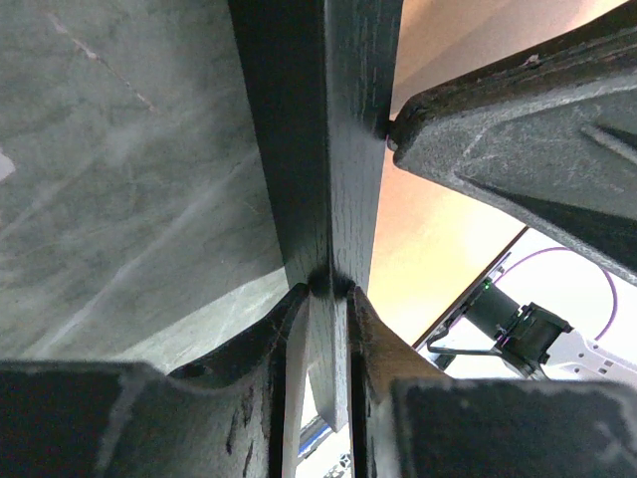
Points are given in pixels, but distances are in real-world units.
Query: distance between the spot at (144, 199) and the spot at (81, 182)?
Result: Roughly 14 mm in a straight line.
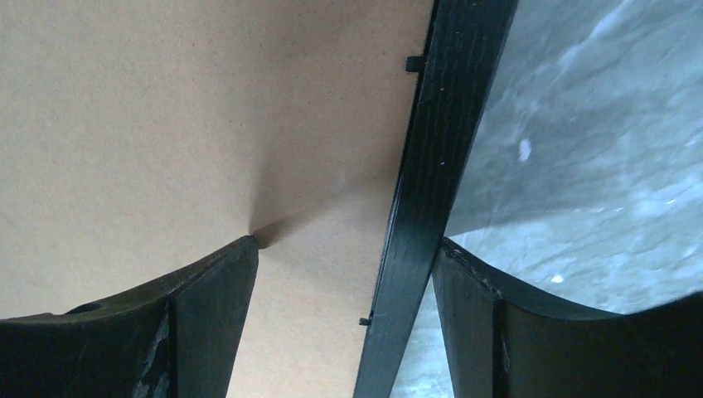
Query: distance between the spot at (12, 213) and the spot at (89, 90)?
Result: Roughly 95 mm in a straight line.
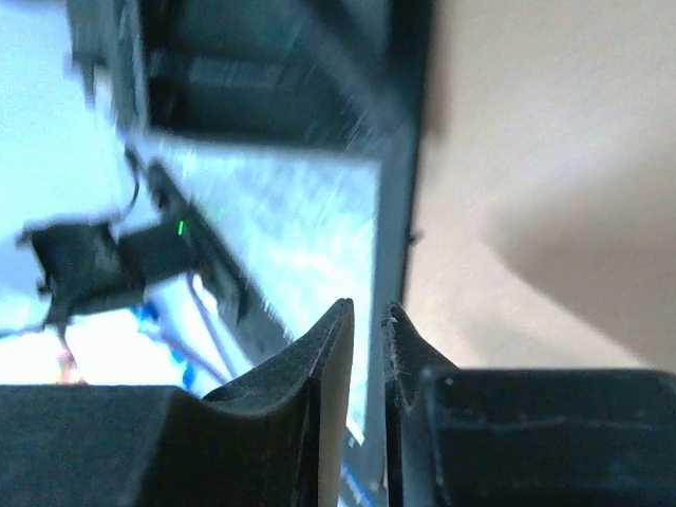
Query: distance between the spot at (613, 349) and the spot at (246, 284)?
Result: Roughly 352 mm in a straight line.
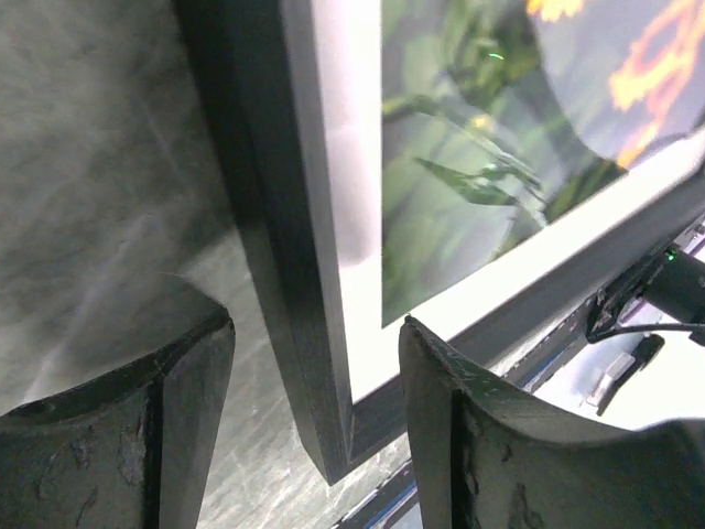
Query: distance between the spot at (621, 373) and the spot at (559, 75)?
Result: Roughly 885 mm in a straight line.
